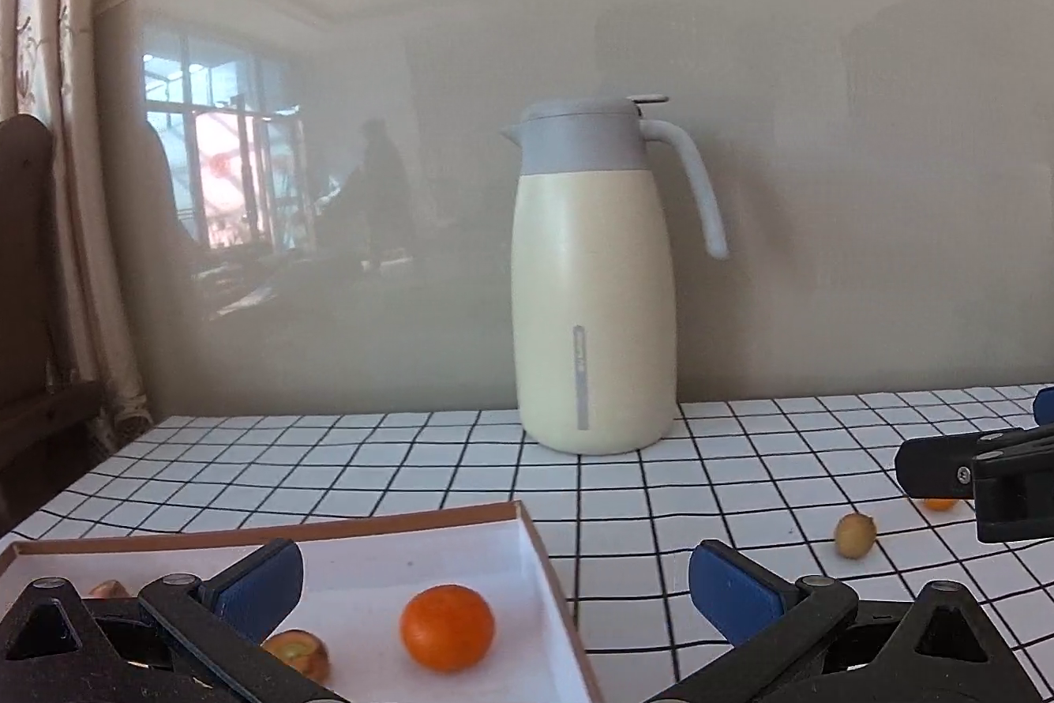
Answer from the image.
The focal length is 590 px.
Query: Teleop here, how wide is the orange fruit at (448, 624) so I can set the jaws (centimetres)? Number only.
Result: 4.1
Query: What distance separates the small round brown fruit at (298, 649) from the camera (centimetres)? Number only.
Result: 23.9
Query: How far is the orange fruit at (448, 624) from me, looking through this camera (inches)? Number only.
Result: 9.6
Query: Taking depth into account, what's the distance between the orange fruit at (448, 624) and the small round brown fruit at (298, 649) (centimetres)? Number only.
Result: 6.9
